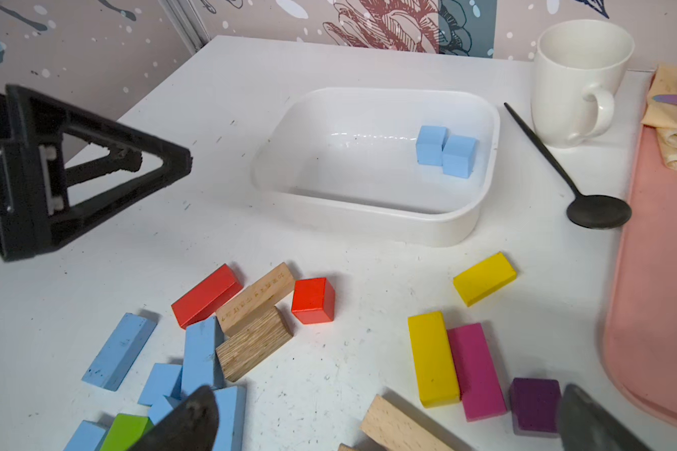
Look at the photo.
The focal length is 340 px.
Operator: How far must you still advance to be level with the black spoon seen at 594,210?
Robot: about 21.7 centimeters
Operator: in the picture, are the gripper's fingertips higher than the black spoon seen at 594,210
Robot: no
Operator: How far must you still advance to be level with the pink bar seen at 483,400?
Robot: about 9.8 centimeters
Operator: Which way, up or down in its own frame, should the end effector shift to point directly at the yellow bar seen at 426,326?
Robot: down
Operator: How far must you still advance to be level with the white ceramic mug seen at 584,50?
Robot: about 32.0 centimeters
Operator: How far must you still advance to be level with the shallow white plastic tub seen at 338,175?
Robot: about 32.6 centimeters
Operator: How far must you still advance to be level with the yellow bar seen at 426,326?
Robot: about 13.7 centimeters
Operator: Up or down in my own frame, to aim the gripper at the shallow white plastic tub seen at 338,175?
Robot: down
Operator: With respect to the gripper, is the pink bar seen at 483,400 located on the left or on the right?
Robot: right
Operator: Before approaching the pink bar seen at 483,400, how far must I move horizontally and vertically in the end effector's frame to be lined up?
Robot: right: 6.6 centimeters / down: 13.4 centimeters
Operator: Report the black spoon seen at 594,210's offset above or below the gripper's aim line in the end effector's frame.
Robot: down: 5.3 centimeters
